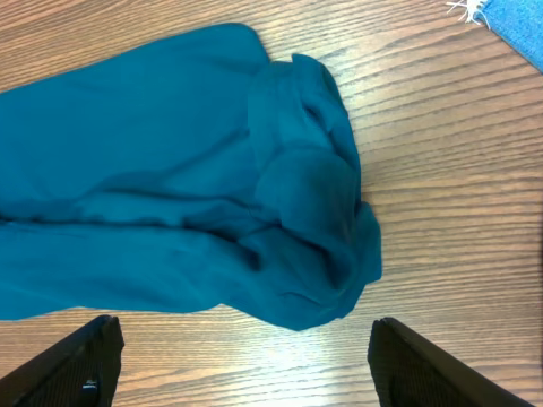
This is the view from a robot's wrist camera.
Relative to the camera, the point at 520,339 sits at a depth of 0.326 metres.
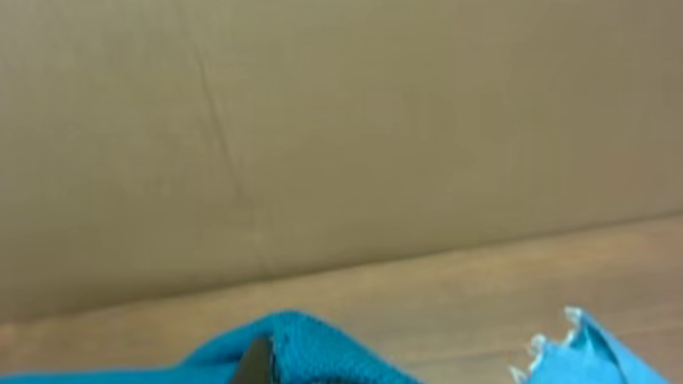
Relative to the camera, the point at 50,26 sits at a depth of 0.537 metres.
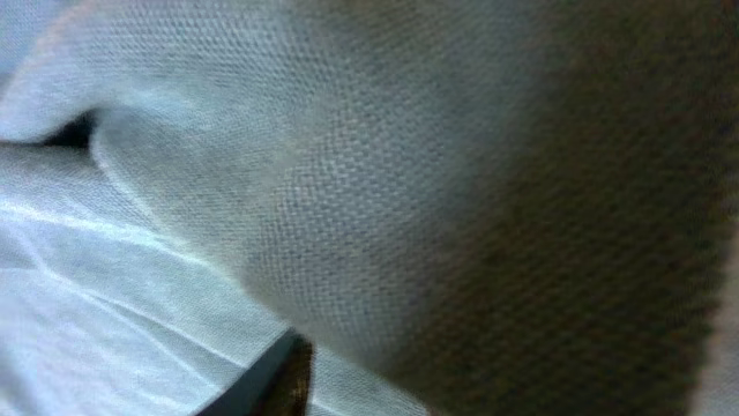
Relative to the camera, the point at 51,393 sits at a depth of 0.277 metres.
